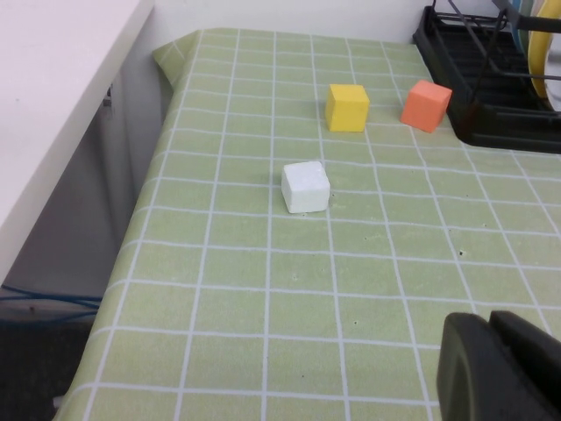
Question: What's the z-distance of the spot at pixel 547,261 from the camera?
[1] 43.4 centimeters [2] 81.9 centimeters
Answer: [1]

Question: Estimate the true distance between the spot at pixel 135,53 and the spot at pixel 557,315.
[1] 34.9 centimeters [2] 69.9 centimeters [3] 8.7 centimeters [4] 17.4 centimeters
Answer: [2]

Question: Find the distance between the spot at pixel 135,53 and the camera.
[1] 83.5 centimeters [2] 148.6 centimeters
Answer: [1]

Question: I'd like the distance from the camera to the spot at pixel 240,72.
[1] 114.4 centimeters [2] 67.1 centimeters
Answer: [2]

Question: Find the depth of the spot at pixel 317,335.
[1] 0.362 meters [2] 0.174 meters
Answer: [1]

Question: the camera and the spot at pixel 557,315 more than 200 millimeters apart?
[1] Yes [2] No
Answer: [1]

